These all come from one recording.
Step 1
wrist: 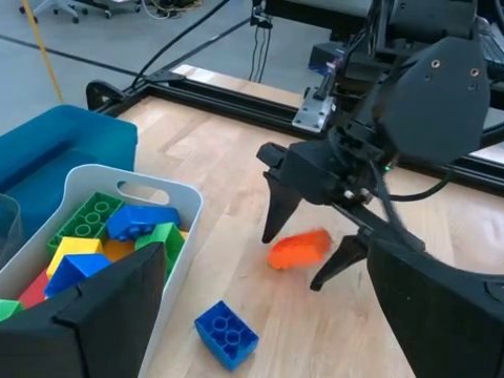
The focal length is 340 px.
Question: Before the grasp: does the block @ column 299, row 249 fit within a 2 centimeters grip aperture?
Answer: no

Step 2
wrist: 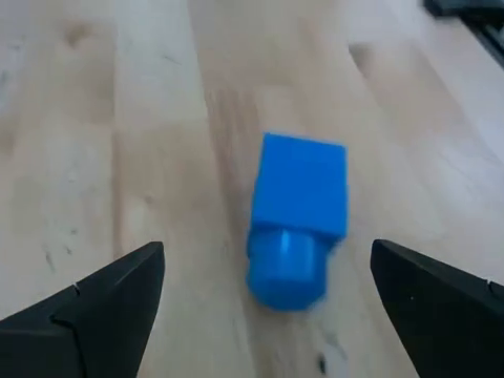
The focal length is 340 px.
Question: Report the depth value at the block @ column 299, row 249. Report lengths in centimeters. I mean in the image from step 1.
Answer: 34 centimeters

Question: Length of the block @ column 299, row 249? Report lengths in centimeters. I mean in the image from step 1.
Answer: 7 centimeters

